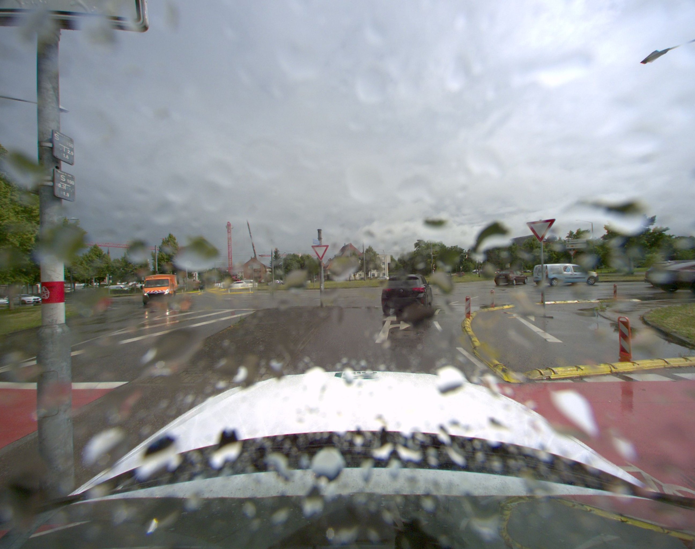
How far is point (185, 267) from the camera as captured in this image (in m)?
66.7

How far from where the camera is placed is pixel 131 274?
68.8m

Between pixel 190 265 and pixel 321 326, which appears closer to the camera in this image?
pixel 321 326

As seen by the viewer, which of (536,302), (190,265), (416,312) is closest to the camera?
(416,312)

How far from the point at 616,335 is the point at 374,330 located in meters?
6.61

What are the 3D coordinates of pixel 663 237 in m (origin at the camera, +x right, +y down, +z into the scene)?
(45.92, -5.10, 38.42)

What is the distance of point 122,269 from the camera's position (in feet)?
218

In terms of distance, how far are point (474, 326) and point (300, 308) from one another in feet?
23.9

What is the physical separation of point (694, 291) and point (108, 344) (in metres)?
24.2

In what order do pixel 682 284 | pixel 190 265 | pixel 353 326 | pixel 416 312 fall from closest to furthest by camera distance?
1. pixel 353 326
2. pixel 416 312
3. pixel 682 284
4. pixel 190 265

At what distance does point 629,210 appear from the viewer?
139 ft

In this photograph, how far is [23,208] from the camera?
18676 millimetres

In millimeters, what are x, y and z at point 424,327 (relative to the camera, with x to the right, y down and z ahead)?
(2566, 1938, 9289)

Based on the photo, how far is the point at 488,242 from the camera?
9.59 metres

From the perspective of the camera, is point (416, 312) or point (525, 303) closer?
point (416, 312)

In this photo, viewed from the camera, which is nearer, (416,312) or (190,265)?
(416,312)

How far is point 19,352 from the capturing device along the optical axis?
1716 mm

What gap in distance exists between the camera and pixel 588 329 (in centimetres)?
444

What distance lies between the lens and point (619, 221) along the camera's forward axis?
139 feet

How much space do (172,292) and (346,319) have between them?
20745 mm

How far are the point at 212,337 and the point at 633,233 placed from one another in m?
57.3

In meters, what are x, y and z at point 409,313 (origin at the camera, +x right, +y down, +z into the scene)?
(2.08, 1.47, 9.54)

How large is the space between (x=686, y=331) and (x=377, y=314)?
7.53 m
